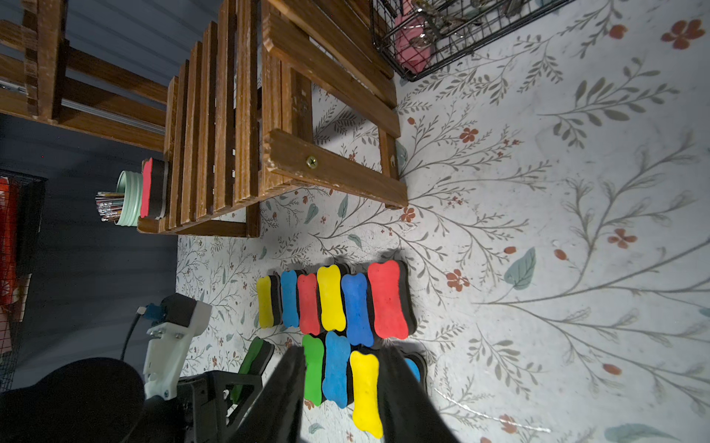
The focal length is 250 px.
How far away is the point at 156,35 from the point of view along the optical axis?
0.519 m

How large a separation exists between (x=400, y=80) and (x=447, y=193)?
14.1 centimetres

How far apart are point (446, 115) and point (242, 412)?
0.374m

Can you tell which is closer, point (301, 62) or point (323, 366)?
point (301, 62)

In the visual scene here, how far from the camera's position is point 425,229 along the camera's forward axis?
25.6cm

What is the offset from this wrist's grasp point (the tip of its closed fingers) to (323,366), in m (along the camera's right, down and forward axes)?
(-0.024, 0.117, 0.203)

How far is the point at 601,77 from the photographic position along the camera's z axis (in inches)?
7.19

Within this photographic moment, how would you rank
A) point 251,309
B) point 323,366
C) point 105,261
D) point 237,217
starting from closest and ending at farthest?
point 323,366 → point 251,309 → point 237,217 → point 105,261

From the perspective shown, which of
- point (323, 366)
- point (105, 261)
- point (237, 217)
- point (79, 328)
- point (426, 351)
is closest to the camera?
point (426, 351)

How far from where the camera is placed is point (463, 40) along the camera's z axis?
0.247 m

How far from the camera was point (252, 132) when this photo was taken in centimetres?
20.3

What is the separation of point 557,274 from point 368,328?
168mm

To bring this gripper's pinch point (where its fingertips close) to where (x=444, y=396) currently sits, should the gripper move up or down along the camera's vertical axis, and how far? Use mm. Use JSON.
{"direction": "down", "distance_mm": 103}

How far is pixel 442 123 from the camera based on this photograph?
0.839 feet

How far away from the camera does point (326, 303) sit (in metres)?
0.305

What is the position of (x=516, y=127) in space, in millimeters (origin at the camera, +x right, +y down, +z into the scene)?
(149, -72, 214)

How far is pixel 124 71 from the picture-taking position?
0.344 m

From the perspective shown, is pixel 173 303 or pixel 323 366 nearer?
pixel 173 303

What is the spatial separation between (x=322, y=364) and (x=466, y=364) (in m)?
0.161

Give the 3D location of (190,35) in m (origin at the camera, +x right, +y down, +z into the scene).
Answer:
(-0.326, -0.360, 0.530)

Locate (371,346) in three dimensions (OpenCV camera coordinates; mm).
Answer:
(29, 125, 258)

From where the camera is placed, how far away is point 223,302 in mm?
507

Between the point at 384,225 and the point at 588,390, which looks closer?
the point at 588,390

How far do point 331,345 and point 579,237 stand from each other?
0.252 m

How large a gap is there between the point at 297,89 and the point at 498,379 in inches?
10.40

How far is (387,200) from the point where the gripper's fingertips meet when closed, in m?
0.161

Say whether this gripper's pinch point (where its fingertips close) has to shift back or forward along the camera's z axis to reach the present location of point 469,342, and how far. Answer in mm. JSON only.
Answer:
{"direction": "forward", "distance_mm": 124}
